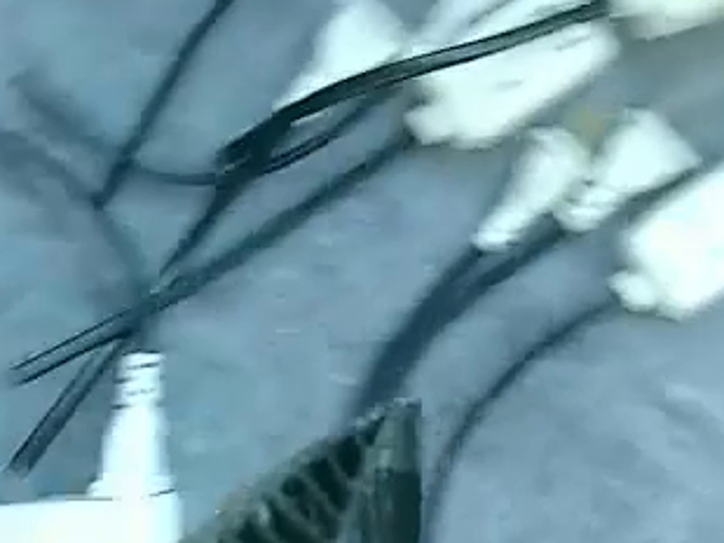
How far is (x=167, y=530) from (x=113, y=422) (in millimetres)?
37

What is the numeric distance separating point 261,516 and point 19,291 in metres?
0.237

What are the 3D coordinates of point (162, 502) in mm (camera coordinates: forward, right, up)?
(304, -54, -64)

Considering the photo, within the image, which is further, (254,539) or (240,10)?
(240,10)

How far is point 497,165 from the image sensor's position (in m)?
0.318

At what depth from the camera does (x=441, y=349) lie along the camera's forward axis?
12.38 inches

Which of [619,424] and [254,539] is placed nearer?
[254,539]

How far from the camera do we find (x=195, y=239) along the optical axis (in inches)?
12.65

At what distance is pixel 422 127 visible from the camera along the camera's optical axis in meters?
0.318

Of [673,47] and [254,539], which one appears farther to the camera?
[673,47]

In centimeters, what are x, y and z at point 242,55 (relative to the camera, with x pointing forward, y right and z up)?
(32.6, -3.6, 6.6)

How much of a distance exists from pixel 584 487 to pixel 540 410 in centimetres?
2.6

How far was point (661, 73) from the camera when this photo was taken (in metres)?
0.317

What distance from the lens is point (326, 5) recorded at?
1.068 feet

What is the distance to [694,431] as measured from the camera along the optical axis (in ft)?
1.004

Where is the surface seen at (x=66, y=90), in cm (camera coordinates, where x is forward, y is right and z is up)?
(32.9, -8.7, 5.4)

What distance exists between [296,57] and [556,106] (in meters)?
0.081

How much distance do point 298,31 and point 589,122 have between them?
93mm

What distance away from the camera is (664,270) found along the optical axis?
299 mm

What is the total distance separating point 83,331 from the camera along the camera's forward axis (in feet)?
1.060

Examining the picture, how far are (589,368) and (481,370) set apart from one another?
0.032 metres
